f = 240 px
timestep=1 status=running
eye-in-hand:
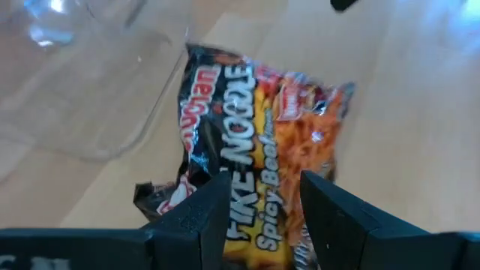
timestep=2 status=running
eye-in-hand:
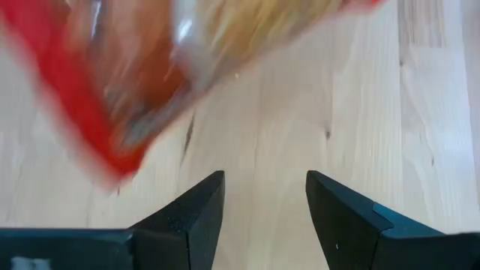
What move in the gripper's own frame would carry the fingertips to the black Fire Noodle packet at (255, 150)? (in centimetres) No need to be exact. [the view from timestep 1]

0 cm left / 1 cm up / 2 cm forward.

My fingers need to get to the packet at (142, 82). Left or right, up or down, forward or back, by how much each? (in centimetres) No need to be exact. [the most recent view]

8 cm left / 3 cm up / 7 cm forward.

